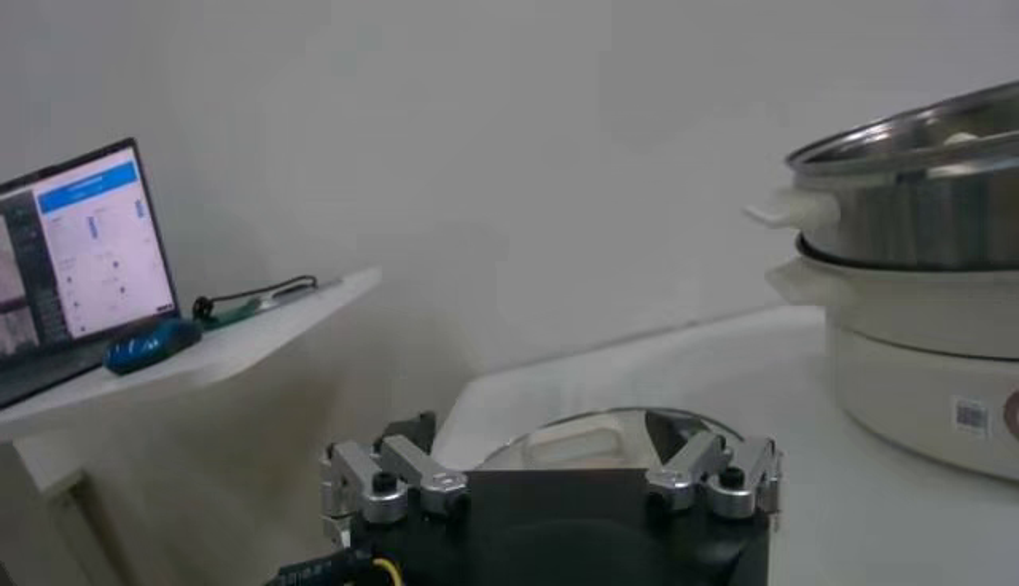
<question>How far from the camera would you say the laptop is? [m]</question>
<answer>0.709 meters</answer>
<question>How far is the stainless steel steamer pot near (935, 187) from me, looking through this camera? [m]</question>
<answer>0.291 meters</answer>
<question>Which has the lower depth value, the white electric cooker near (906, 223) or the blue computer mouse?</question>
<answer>The white electric cooker</answer>
